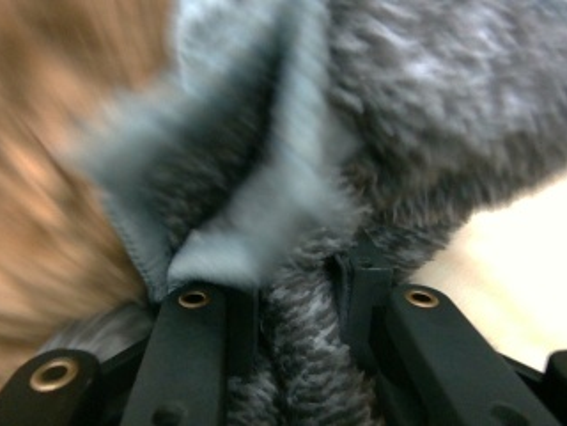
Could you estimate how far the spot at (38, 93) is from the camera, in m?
0.070 m.

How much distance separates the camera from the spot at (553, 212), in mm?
141 mm.

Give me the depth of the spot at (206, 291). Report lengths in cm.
7.2 cm.

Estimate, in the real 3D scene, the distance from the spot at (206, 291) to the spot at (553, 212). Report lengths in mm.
129 mm.

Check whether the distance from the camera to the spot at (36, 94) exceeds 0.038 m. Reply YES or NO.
YES.

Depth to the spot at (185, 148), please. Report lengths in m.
0.077 m.

